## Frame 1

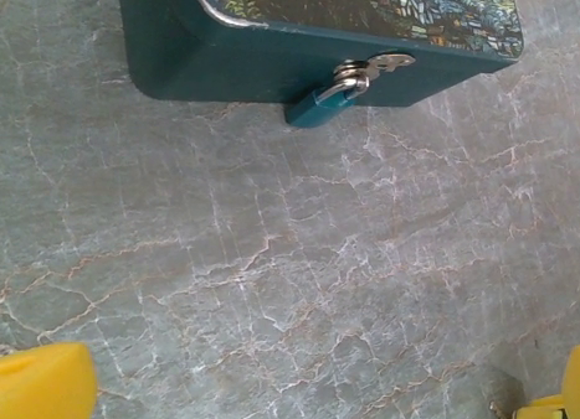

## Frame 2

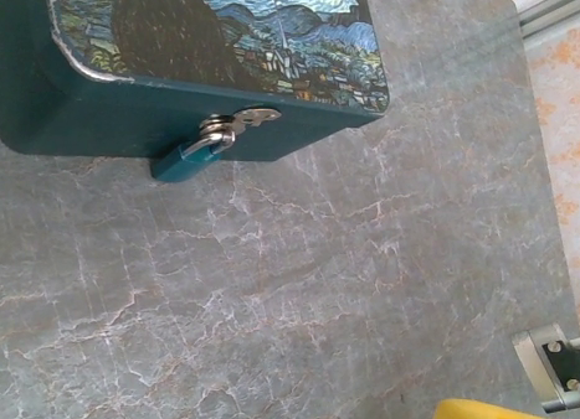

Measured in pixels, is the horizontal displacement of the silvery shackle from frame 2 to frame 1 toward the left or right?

right

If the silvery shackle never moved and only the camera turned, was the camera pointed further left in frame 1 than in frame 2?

yes

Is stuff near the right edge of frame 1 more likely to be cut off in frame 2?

no

